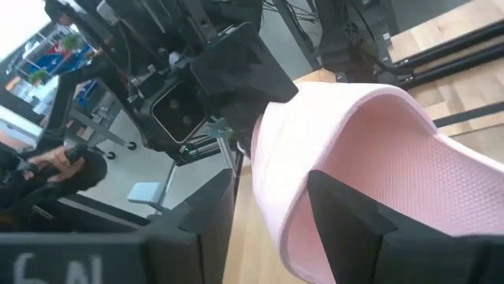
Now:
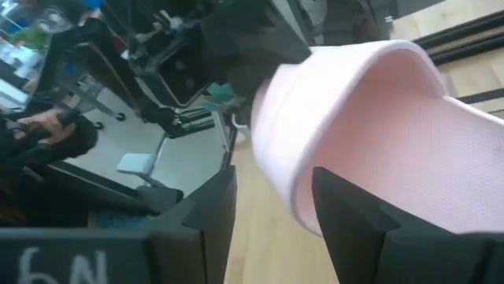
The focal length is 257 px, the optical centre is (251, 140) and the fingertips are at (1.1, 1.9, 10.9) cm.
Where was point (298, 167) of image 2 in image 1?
[294, 202]
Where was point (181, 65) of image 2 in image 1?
[175, 103]
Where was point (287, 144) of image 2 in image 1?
[284, 181]
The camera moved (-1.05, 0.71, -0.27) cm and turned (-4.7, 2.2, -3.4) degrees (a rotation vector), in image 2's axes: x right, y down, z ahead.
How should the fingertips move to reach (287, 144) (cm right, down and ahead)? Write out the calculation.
Same point in image 1: (284, 181)
Lens distortion: small
With the camera's turn undone = (284, 181) rotated by (4.7, -2.2, 3.4) degrees = (272, 161)
Shift in y = 161 − 144 = 17 px
Pixels from centre = 161 − 140 = 21 px
Depth = (focal length × move down − pixels from centre × move ahead) / shift = (257 × 0.71 − 21 × (-0.27)) / 17 = (182.47 − (-5.67)) / 17 = 188.14 / 17 = 11.1 cm
Right of the camera = (x − centre x) × depth / focal length = (287 − 251) × 11.1 / 257 = 1.6 cm
Down from the camera = (y − centre y) × depth / focal length = (144 − 140) × 11.1 / 257 = 0.2 cm
Offset = (right, down, depth) − fingertips = (1.6, 0.2, 11.1) − (1.1, 1.9, 10.9) = (0.5, -1.7, 0.2) cm
Between the fingers? maybe
